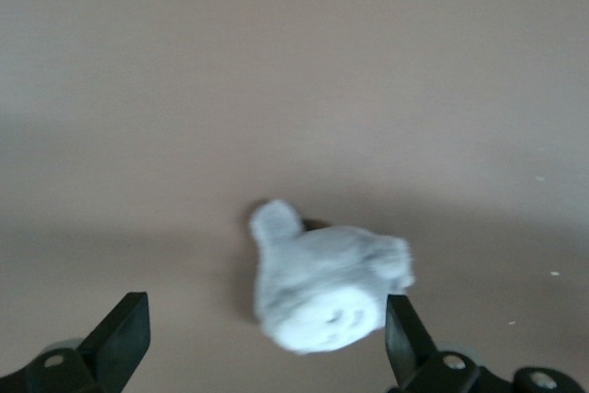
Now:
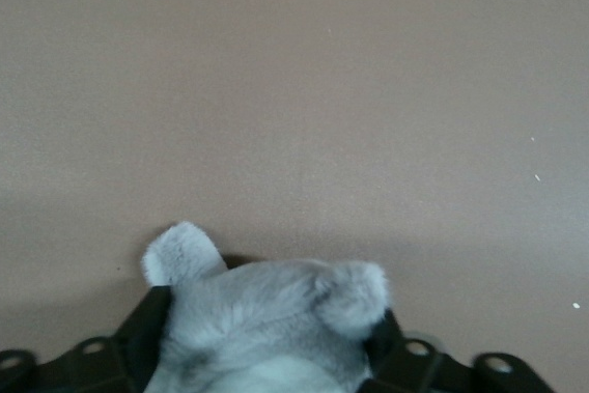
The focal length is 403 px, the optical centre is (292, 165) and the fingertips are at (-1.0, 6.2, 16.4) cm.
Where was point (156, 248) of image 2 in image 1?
[258, 218]
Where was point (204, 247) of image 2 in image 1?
[293, 217]
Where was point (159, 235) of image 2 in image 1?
[259, 208]
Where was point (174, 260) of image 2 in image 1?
[272, 227]
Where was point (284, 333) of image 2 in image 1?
[346, 275]
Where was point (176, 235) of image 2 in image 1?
[273, 210]
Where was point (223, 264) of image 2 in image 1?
[304, 227]
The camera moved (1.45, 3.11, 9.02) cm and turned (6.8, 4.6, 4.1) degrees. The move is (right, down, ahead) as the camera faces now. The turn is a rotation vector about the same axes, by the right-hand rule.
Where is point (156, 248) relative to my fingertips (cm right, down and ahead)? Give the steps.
Same point in image 1: (258, 218)
Lens distortion: small
Without the rotation = (258, 218) rotated by (-6.8, -4.6, -4.1) degrees = (230, 272)
Disparity in x = 230 - 156 = 74 px
Pixels from centre = 230 - 292 = -62 px
Depth = (focal length * move right - pixels from centre * move ahead) / disparity = (403 * 1.45 - (-62) * 9.02) / 74 = (584.35 - (-559.24)) / 74 = 1143.59 / 74 = 15.5 cm
Right of the camera = (x - centre x) * depth / focal length = (156 - 292) * 15.5 / 403 = -5.2 cm
Down from the camera = (y - centre y) * depth / focal length = (248 - 165) * 15.5 / 403 = 3.2 cm
Offset = (right, down, depth) - fingertips = (-5.2, 3.2, 15.5) - (-1.0, 6.2, 16.4) = (-4.2, -3.0, -0.9) cm
Would closing now pinch that exact spot? no
